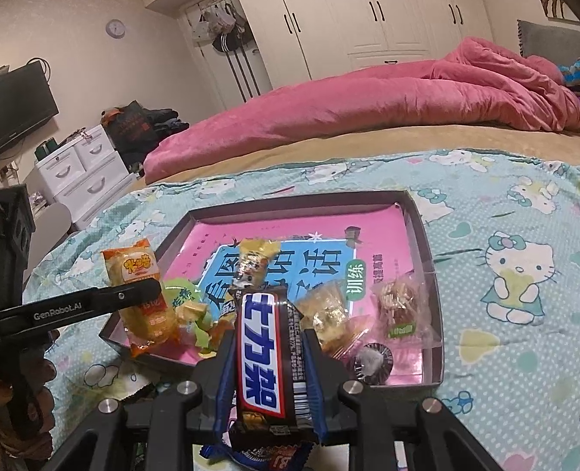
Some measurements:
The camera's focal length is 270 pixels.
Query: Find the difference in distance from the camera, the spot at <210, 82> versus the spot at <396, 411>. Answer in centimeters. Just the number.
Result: 287.8
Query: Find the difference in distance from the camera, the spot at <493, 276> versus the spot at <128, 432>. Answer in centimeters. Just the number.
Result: 13.9
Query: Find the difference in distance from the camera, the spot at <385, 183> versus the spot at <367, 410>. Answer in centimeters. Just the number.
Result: 30.0
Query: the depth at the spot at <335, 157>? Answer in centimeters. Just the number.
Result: 47.6
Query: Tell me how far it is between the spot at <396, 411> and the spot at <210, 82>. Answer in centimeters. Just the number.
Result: 371.1
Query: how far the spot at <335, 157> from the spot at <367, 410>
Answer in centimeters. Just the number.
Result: 46.2
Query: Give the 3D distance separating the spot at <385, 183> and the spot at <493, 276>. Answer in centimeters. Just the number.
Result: 20.8
